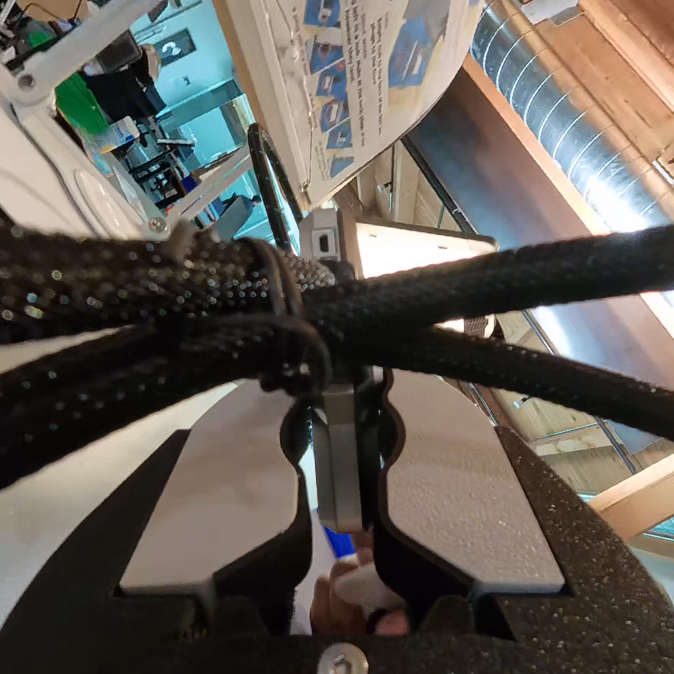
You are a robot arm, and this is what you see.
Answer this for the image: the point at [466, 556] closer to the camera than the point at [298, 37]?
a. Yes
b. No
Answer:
a. Yes
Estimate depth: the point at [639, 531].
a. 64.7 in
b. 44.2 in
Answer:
a. 64.7 in
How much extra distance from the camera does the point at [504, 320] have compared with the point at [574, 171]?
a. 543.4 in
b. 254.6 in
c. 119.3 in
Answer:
c. 119.3 in
